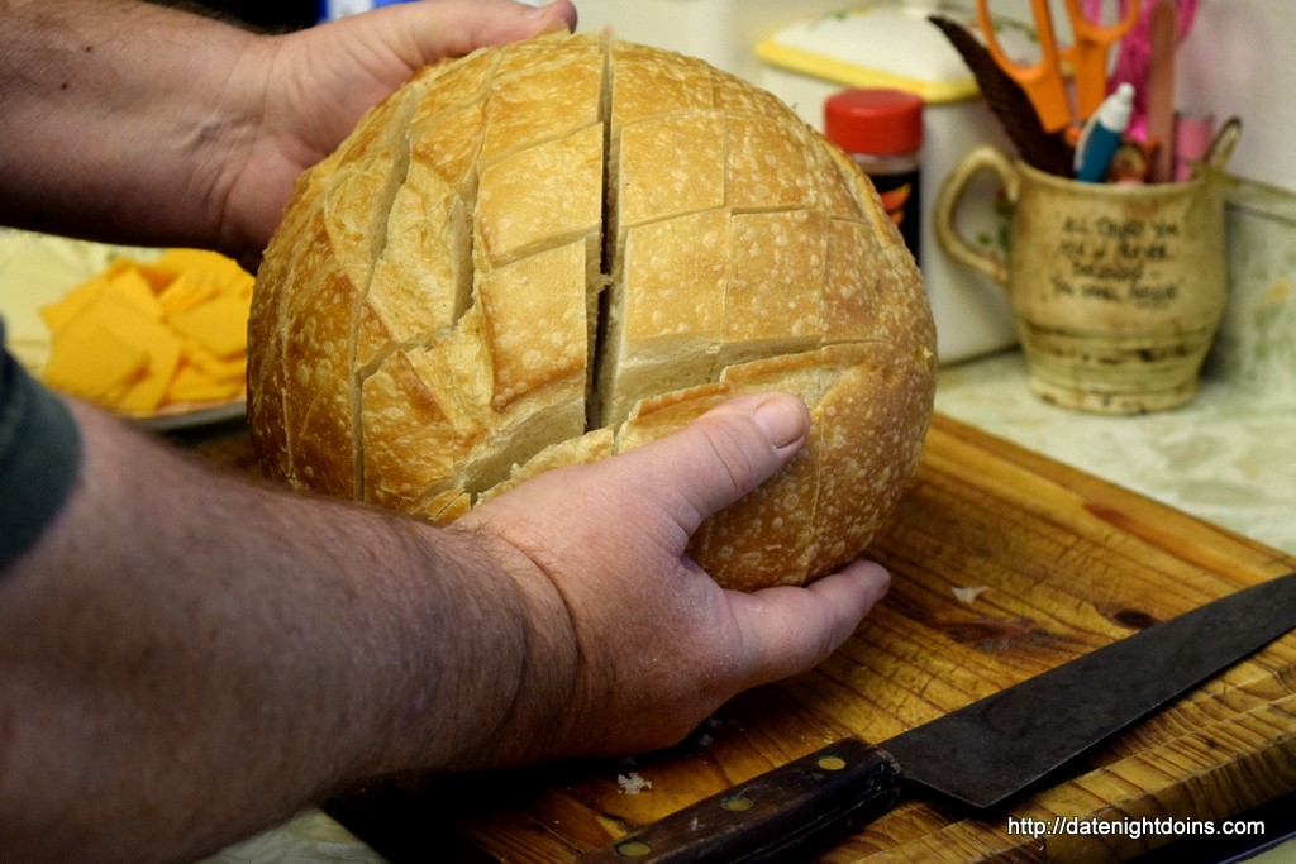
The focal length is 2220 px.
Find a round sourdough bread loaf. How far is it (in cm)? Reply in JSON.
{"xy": [591, 300], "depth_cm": 71.2}
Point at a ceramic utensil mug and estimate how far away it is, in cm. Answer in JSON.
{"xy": [1102, 278], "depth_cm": 98.5}
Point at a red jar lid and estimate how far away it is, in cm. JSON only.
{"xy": [873, 120], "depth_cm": 99.2}
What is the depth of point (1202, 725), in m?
0.739
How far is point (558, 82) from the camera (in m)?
0.741
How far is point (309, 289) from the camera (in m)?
0.732
